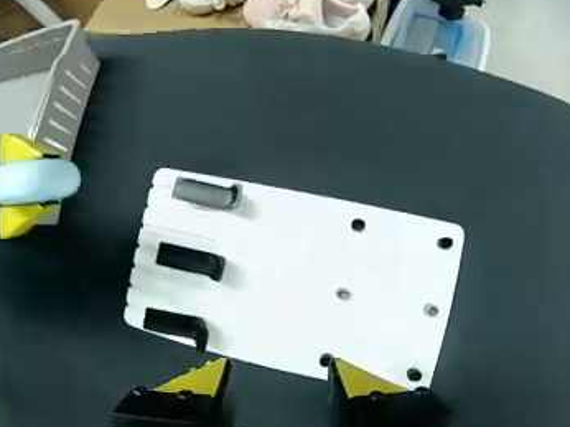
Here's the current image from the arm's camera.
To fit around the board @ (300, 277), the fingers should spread 16 cm.
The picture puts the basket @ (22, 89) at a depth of 39 cm.
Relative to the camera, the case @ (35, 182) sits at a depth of 15 cm.
